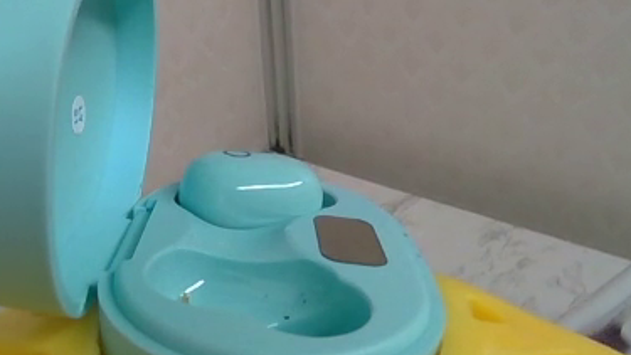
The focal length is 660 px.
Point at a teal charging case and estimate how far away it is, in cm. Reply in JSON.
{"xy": [270, 340], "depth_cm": 6.1}
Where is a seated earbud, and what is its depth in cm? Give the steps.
Pixel: (236, 189)
Edge pixels: (179, 190), (322, 190)
Apparent span = 322 − 179 = 143 px
Real span ≈ 2.1 cm
Distance = focal length × real span ÷ apparent span = 660 × 2.1 ÷ 143 = 9.7 cm
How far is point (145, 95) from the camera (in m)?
0.102
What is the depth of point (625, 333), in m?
0.181
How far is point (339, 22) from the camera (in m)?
0.923
